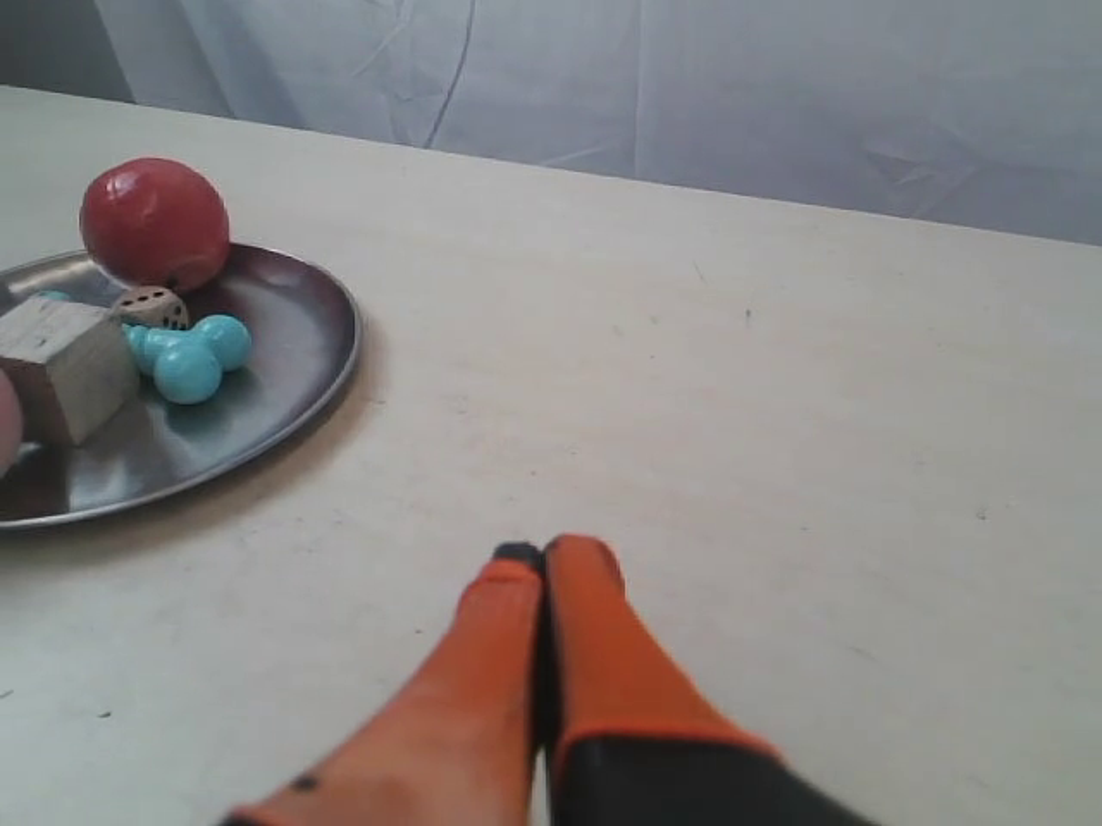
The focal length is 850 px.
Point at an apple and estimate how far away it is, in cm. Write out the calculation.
Location: (155, 222)
Edge pixels: (144, 285), (167, 161)
Apparent size = √((167 - 144)² + (285 - 161)²) = 126 px
Real size ≈ 7.4 cm
Depth = focal length × real size / apparent size = 850 × 7.4 / 126 = 49.9 cm
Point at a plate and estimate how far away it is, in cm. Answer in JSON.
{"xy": [159, 448], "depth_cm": 41.1}
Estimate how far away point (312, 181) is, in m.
0.685
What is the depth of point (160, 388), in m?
0.427
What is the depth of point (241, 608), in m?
0.336
